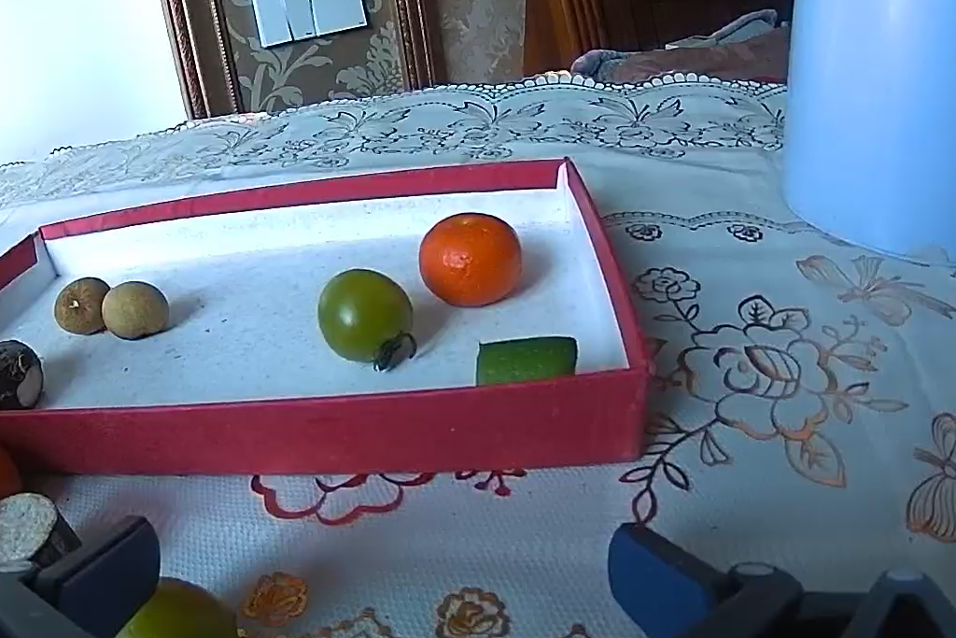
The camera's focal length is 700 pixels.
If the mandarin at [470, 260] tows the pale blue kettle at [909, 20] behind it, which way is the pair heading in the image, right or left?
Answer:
left
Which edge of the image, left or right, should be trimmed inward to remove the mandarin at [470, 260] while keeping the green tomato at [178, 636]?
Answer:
right
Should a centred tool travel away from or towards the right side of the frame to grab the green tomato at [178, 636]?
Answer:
away from
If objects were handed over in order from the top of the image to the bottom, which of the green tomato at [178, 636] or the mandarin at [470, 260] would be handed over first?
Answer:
the mandarin
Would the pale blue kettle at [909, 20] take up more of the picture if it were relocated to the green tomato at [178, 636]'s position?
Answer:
yes
